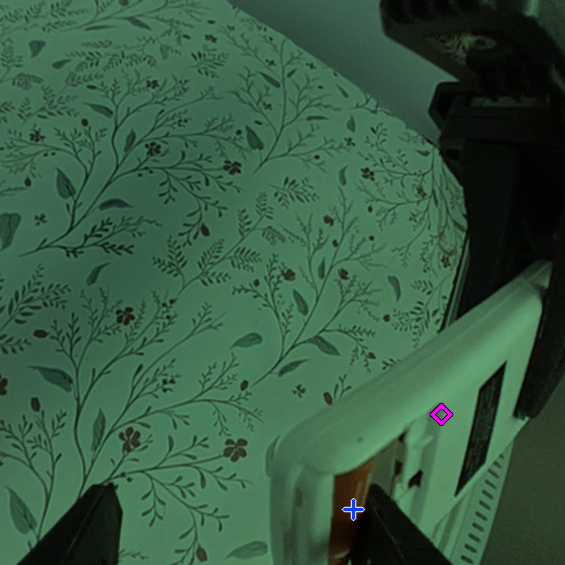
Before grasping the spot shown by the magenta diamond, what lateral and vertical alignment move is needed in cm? Right: 4.2 centimeters; up: 2.5 centimeters.
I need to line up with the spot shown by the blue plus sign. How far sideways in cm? Right: 2.2 centimeters.
